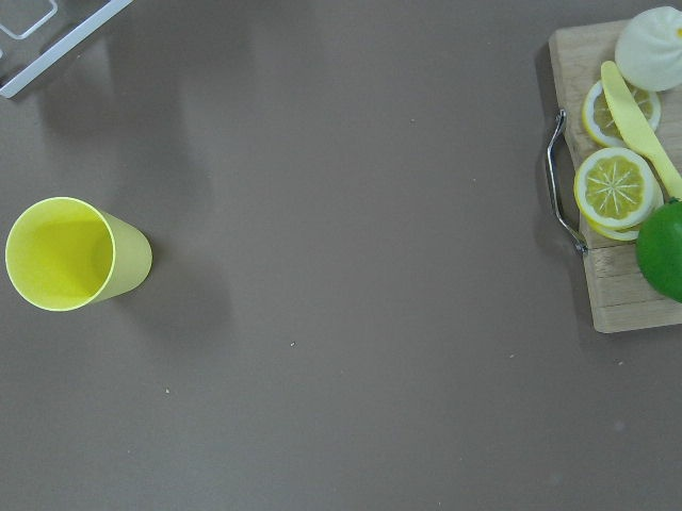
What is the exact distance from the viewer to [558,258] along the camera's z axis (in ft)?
1.29

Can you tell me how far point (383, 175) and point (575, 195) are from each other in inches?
5.73

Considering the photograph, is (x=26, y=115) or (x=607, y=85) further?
(x=26, y=115)

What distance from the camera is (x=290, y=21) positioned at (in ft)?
1.35

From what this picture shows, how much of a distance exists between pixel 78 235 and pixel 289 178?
0.563 ft

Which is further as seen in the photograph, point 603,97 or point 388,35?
point 388,35

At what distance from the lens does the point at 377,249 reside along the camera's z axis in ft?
1.32

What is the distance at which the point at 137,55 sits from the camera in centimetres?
41.8

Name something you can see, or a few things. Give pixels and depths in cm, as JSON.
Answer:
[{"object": "yellow cup", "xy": [69, 254], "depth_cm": 38.5}]

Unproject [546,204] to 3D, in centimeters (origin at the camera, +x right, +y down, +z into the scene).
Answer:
(16.3, -4.3, 39.6)

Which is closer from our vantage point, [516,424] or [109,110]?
[516,424]

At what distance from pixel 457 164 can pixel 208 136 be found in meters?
0.21

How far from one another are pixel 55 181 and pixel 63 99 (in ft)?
0.23

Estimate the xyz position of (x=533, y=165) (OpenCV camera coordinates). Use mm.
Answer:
(154, -75, 398)

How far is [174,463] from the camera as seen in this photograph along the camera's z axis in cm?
40.3

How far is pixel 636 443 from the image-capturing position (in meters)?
0.39

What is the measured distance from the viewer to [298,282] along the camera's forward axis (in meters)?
0.40

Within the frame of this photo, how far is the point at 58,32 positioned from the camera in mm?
422
